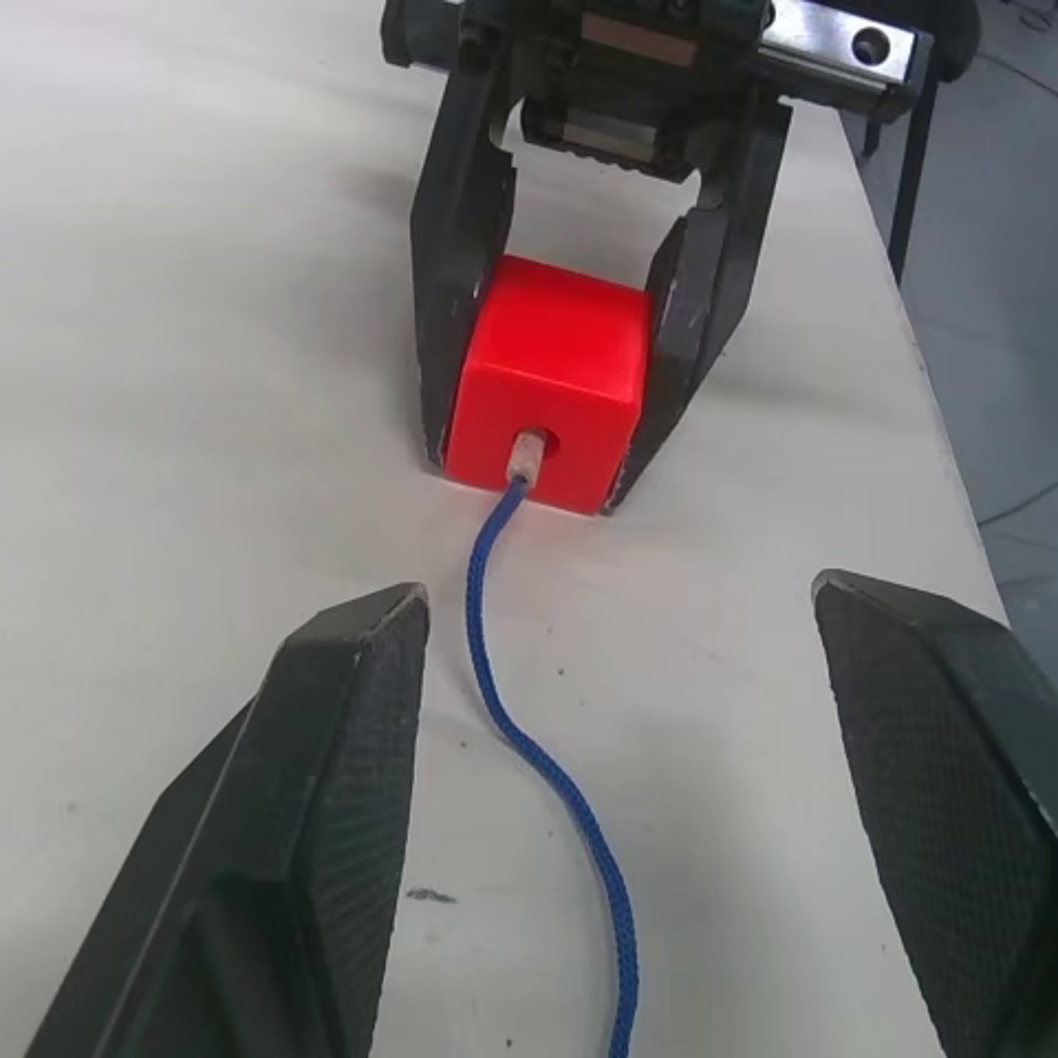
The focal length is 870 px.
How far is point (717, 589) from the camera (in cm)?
15.4
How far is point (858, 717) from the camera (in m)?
0.087
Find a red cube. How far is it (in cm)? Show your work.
Location: (558, 351)
Opposite edges: (466, 364), (639, 407)
Size in pixels = sqrt((639 - 466)^2 + (407 - 364)^2) = 178 px
True size ≈ 2.8 cm
Distance from the camera = focal length * true size / size in pixels = 870 * 2.8 / 178 = 13.7 cm
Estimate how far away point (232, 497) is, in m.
0.142
